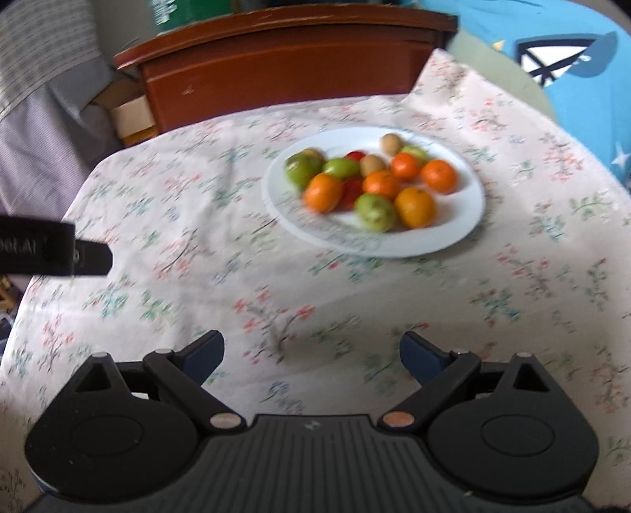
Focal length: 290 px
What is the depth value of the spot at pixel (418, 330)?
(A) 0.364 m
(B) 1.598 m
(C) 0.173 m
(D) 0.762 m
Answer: C
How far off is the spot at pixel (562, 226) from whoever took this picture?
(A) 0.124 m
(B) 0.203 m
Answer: B
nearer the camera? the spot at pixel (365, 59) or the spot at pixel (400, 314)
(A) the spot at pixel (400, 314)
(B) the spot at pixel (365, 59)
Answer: A
